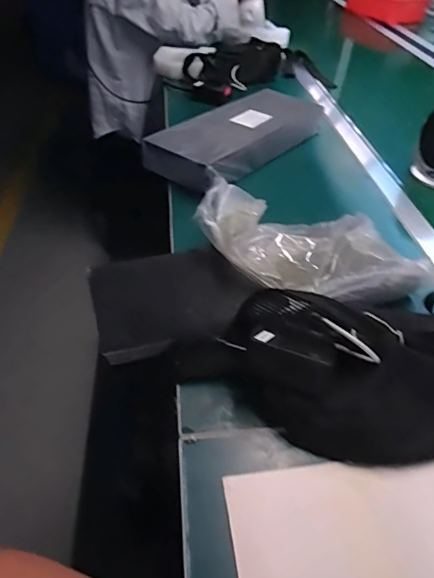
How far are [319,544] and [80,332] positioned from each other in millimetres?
1143

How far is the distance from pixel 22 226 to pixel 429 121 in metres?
1.52

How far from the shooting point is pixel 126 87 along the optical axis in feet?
4.62

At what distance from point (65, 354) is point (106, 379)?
16.5 cm

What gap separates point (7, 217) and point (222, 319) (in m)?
1.59

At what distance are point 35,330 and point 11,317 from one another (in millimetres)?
101

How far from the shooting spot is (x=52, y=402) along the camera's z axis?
1.33 m

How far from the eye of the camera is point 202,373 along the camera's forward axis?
42.7 cm

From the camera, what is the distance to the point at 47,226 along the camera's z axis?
5.686 feet

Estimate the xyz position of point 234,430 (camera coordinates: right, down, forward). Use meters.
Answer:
(0.016, 0.128, 0.397)

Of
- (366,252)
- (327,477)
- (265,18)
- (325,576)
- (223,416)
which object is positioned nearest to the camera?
(325,576)

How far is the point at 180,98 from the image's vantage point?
44.19 inches

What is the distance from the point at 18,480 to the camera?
4.050 feet

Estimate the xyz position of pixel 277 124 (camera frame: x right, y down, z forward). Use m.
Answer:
(0.106, -0.290, 0.773)

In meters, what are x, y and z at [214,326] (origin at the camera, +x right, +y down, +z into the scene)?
(-0.002, 0.037, 0.436)

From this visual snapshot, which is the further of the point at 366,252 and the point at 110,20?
the point at 110,20

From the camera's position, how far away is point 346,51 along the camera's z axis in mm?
2037

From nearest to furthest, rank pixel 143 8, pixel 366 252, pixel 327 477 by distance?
pixel 327 477 → pixel 366 252 → pixel 143 8

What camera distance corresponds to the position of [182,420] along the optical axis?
397 mm

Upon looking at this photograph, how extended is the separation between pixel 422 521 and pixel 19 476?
3.931 feet

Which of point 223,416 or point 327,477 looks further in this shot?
point 223,416

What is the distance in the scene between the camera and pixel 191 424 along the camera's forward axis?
1.299 feet

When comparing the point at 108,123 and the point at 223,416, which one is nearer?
the point at 223,416
